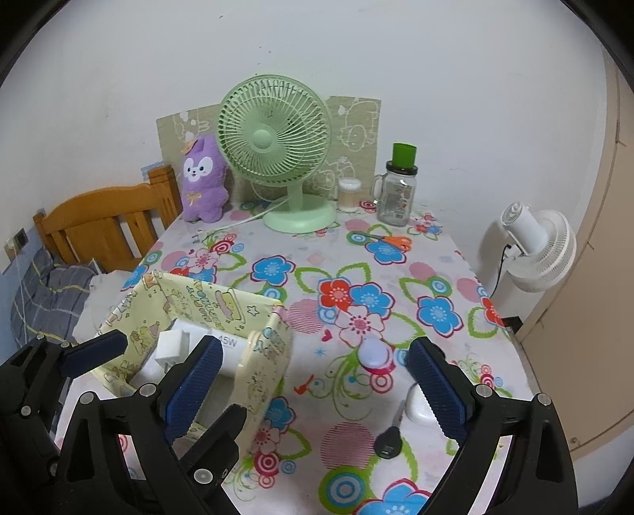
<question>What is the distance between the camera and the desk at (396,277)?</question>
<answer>405 mm</answer>
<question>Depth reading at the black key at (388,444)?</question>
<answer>200 mm</answer>
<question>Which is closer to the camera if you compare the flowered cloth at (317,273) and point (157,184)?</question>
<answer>the flowered cloth at (317,273)</answer>
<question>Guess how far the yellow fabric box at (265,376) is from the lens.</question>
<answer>207 mm</answer>
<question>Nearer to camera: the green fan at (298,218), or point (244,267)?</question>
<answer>point (244,267)</answer>
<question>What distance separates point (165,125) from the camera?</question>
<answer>484 mm</answer>
